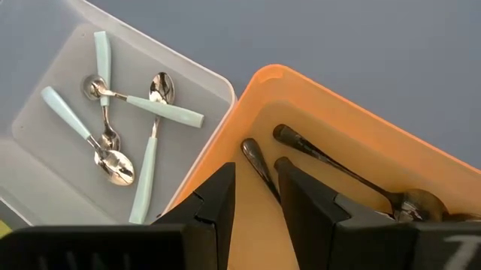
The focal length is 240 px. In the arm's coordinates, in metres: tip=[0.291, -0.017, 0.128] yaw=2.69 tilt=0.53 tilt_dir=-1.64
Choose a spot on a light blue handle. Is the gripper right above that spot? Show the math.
Light blue handle: pixel (50, 96)
Where the gripper would land: (280, 171)
Error right in the picture: about -0.257 m
Error up in the picture: about 0.084 m
Picture right, in the arm's axes = (cos(yaw), sin(yaw)) = (cos(2.69), sin(2.69)) = (-0.900, 0.436)
Picture up, in the arm's axes = (-sin(yaw), cos(yaw)) = (-0.436, -0.900)
Move = error right * picture right + error up * picture up = -0.257 * (-0.900, 0.436) + 0.084 * (-0.436, -0.900) = (0.195, -0.188) m
Goal = tip + move = (0.291, -0.017) + (0.195, -0.188) = (0.486, -0.205) m
Length of the move = sqrt(0.195^2 + (-0.188)^2) = 0.271 m
Lined up (within 0.02 m)? 0.271 >= 0.02, so no
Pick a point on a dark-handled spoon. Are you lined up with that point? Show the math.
Dark-handled spoon: pixel (249, 145)
Where the gripper would land: (280, 171)
Error right in the picture: about -0.028 m
Error up in the picture: about 0.024 m
Picture right, in the arm's axes = (cos(yaw), sin(yaw)) = (cos(2.69), sin(2.69)) = (-0.900, 0.436)
Picture up, in the arm's axes = (-sin(yaw), cos(yaw)) = (-0.436, -0.900)
Move = error right * picture right + error up * picture up = -0.028 * (-0.900, 0.436) + 0.024 * (-0.436, -0.900) = (0.015, -0.034) m
Goal = tip + move = (0.291, -0.017) + (0.015, -0.034) = (0.306, -0.051) m
Length of the move = sqrt(0.015^2 + (-0.034)^2) = 0.037 m
Lined up (within 0.02 m)? 0.037 >= 0.02, so no
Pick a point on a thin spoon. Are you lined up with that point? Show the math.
Thin spoon: pixel (183, 115)
Where the gripper would land: (280, 171)
Error right in the picture: about -0.096 m
Error up in the picture: about 0.056 m
Picture right, in the arm's axes = (cos(yaw), sin(yaw)) = (cos(2.69), sin(2.69)) = (-0.900, 0.436)
Picture up, in the arm's axes = (-sin(yaw), cos(yaw)) = (-0.436, -0.900)
Move = error right * picture right + error up * picture up = -0.096 * (-0.900, 0.436) + 0.056 * (-0.436, -0.900) = (0.062, -0.092) m
Goal = tip + move = (0.291, -0.017) + (0.062, -0.092) = (0.353, -0.109) m
Length of the move = sqrt(0.062^2 + (-0.092)^2) = 0.111 m
Lined up (within 0.02 m)? 0.111 >= 0.02, so no
